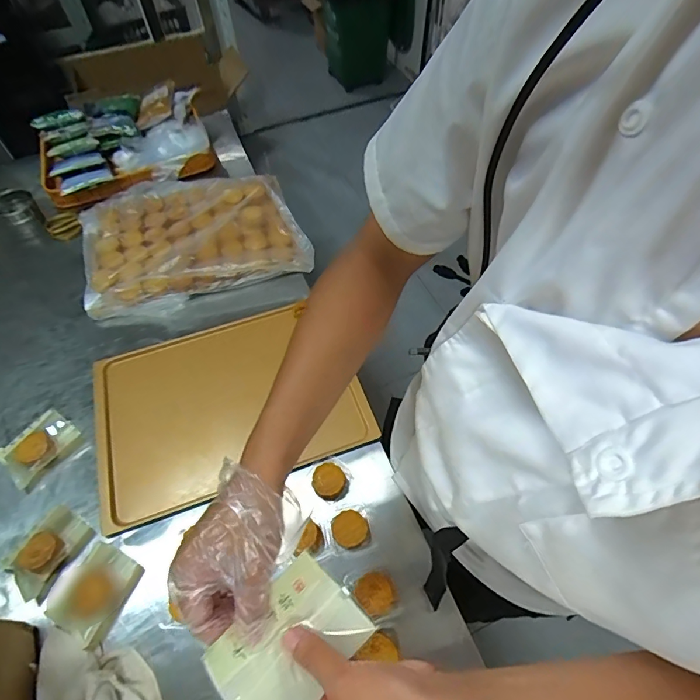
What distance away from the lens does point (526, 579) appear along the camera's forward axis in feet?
1.110

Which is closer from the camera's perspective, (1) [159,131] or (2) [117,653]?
(2) [117,653]

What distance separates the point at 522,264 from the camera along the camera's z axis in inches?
9.99

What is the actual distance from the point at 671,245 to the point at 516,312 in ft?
0.269

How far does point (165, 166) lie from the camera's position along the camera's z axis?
102.9 centimetres

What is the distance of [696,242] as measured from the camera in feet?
0.596

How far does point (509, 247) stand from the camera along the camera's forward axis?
251mm

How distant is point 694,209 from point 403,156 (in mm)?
214

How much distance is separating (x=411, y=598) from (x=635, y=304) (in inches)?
28.99

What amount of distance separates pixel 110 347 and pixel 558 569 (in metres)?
0.802

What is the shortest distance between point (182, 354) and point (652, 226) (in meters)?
0.755

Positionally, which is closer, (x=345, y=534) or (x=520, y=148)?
(x=520, y=148)

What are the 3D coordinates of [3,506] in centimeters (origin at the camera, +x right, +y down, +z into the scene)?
(-52.3, 23.7, 66.4)

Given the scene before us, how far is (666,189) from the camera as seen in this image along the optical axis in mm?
184

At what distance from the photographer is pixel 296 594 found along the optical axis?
1.187 feet

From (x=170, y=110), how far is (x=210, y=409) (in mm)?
800

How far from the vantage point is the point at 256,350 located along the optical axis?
2.701 ft

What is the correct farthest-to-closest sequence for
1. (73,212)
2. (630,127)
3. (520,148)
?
(73,212), (520,148), (630,127)

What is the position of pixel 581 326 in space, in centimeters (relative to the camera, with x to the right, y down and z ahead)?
(11.4, -1.1, 21.6)

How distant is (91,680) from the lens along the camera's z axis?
0.515 m

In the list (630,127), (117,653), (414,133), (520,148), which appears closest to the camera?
(630,127)

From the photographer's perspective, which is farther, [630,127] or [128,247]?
[128,247]

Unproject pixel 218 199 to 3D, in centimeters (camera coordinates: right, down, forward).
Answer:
(-28.8, -33.0, 96.5)
